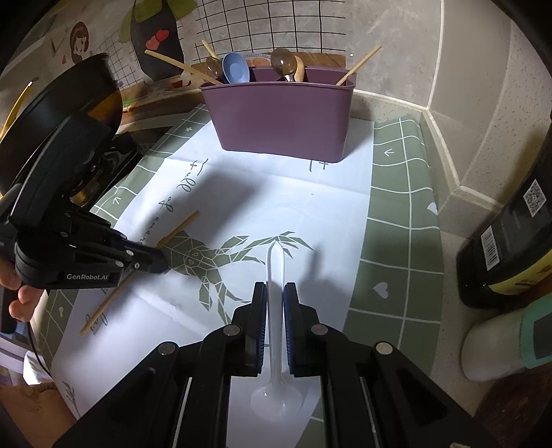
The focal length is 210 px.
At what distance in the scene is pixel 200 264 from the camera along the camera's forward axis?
0.193m

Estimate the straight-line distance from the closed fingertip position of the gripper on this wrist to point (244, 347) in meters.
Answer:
0.059

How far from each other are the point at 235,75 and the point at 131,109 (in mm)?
455

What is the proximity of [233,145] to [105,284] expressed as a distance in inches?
9.60

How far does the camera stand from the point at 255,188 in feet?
0.779

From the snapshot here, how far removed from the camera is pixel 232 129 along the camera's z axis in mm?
257

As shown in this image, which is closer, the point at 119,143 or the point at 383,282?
the point at 383,282

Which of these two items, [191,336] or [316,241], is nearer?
[191,336]

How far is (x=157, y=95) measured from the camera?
39.6 cm

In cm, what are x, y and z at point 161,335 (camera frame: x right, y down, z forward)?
(-10.0, 8.9, 15.1)

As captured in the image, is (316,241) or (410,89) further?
(410,89)

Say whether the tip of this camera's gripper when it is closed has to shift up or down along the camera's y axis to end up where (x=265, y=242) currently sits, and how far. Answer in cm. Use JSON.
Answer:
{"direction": "up", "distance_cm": 2.8}

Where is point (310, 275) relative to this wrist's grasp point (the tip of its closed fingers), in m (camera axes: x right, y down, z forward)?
(0.029, -0.001, 0.047)

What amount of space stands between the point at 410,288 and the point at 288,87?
22.4 cm

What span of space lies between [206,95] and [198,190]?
0.126 meters

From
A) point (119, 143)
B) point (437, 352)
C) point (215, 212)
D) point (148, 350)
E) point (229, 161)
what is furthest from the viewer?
point (119, 143)

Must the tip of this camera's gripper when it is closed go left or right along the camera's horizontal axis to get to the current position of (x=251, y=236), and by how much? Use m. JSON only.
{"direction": "left", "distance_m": 0.024}

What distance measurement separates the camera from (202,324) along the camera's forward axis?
0.510ft

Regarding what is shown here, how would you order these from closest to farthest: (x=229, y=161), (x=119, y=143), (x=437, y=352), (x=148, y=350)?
(x=437, y=352)
(x=148, y=350)
(x=229, y=161)
(x=119, y=143)

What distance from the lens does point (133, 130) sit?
0.436 m

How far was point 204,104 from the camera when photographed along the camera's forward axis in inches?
14.93

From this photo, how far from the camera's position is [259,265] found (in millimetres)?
186

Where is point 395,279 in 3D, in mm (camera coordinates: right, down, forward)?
(104, 40, 160)

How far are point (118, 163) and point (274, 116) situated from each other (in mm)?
326

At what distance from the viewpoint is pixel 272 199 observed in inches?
8.87

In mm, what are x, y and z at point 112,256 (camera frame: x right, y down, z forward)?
(-122, 17, 124)

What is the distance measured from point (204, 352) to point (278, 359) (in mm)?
75
